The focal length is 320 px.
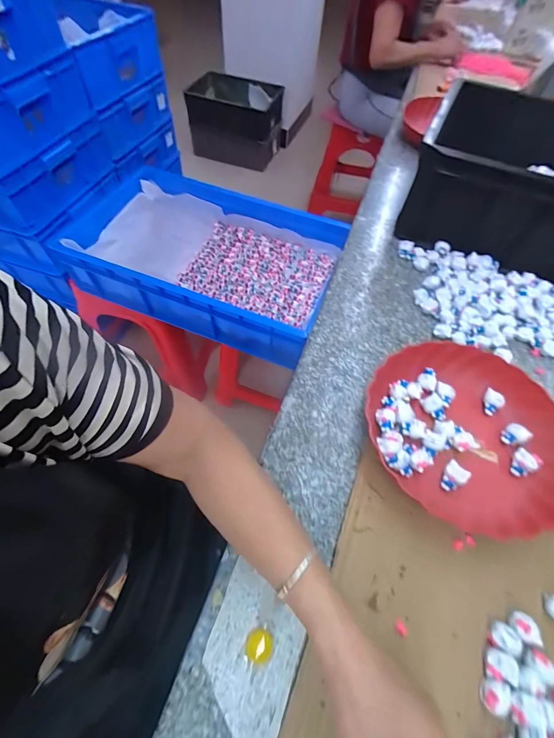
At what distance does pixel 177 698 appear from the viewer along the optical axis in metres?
0.296

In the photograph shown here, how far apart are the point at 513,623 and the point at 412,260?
0.558 meters

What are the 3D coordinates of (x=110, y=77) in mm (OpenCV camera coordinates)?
(-518, -908, 1009)

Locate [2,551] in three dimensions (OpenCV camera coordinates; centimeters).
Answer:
(-15.5, 10.3, 18.4)

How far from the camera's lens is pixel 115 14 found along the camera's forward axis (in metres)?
1.117

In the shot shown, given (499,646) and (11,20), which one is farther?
(11,20)

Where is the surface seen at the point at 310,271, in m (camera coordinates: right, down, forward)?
(0.093, -0.272, 0.904)

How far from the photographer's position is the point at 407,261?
637 mm

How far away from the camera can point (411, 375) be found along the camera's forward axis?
0.469m

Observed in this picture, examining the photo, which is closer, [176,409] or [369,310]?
[176,409]

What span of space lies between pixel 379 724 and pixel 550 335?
0.568m

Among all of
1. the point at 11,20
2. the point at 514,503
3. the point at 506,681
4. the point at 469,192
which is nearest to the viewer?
the point at 506,681

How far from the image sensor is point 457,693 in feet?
0.988

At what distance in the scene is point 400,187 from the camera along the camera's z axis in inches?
30.84

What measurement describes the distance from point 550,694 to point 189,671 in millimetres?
336

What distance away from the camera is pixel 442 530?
37.2cm

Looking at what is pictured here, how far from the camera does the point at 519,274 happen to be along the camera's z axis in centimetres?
57.9

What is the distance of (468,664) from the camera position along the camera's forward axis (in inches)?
12.33

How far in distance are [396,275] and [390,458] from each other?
379mm

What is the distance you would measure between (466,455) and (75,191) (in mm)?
1201

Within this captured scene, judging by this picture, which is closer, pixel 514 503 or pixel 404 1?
pixel 514 503

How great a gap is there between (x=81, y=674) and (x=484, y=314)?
2.407 feet

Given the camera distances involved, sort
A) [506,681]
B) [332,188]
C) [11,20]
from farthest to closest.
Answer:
1. [332,188]
2. [11,20]
3. [506,681]
